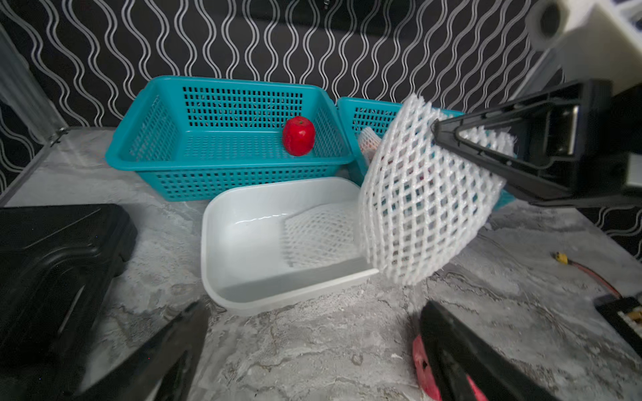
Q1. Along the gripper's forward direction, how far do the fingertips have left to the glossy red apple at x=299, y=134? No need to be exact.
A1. 40 cm.

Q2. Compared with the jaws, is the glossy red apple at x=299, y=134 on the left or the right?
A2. Left.

